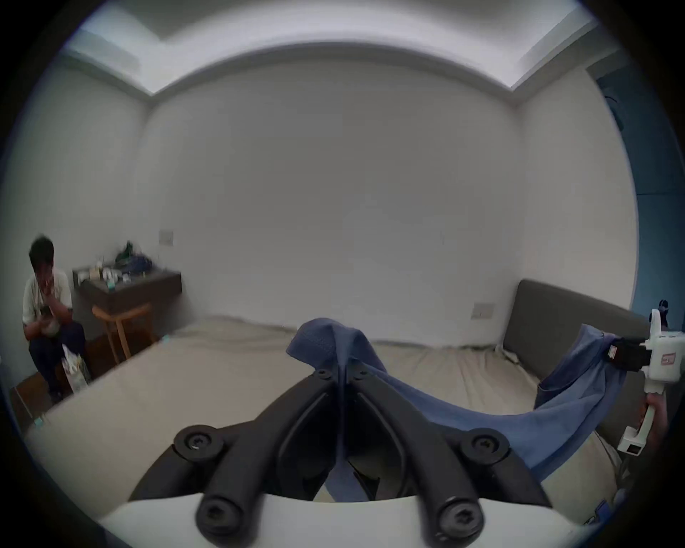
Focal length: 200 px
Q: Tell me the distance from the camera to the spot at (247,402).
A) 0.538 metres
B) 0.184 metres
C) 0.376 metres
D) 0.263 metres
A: A
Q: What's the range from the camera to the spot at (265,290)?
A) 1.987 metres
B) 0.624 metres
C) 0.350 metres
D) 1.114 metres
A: D
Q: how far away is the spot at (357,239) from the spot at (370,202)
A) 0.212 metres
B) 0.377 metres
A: A
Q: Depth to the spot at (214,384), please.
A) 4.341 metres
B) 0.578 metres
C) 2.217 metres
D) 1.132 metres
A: B
